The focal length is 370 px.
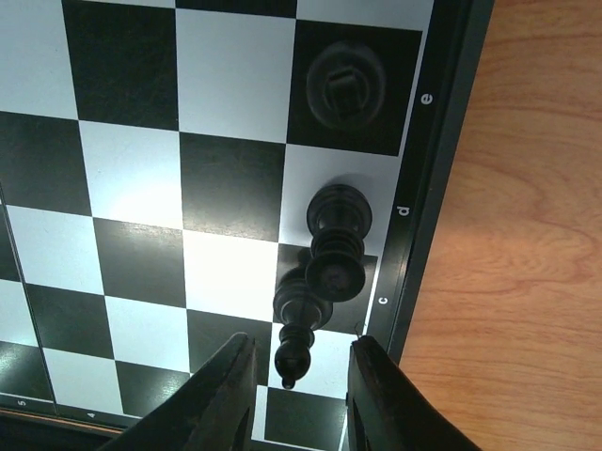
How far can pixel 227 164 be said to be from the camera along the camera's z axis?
10.9 centimetres

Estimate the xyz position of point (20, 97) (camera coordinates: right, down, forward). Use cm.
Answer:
(-8.4, -3.8, 10.8)

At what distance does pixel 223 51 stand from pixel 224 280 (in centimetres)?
7.1

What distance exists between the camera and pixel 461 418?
15.9 centimetres

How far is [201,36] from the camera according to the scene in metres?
0.10

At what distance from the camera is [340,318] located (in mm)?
126

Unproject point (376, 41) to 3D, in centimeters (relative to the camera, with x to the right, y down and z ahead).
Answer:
(1.9, -4.6, 9.2)

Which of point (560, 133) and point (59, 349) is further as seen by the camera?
point (59, 349)

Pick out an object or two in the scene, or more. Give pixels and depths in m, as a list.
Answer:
- board (133, 160): 0.112 m

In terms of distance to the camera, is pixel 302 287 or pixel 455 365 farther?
pixel 455 365

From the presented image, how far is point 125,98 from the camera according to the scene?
10.5 cm

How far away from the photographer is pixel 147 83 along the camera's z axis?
0.335 ft

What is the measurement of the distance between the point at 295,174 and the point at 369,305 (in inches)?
2.00

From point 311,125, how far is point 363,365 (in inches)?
2.47

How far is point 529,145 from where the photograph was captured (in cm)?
11.3

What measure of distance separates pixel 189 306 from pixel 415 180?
0.09m

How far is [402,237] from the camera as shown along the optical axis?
0.11 meters

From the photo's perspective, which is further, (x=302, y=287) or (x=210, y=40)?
(x=302, y=287)
